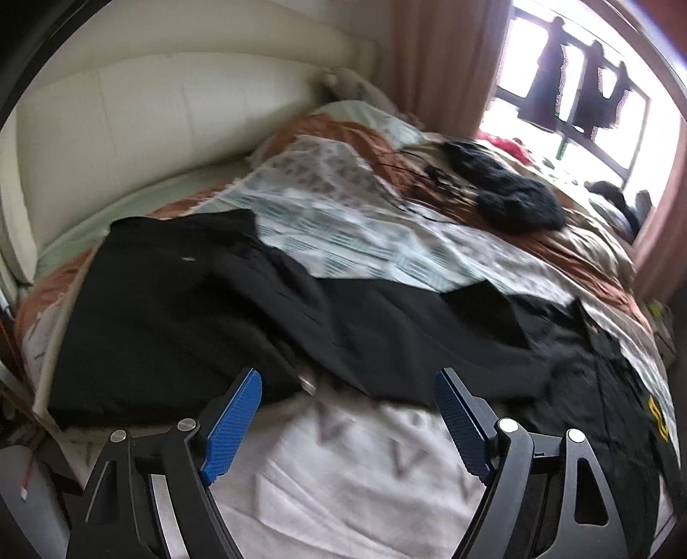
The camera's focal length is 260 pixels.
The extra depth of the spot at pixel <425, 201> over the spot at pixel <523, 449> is 664 mm.
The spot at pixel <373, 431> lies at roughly 230 mm from the camera.
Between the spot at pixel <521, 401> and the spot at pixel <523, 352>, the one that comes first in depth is the spot at pixel <521, 401>.
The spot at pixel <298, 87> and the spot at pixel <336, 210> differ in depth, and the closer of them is the spot at pixel <336, 210>.
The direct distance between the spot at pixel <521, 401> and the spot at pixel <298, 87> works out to 1130 mm.
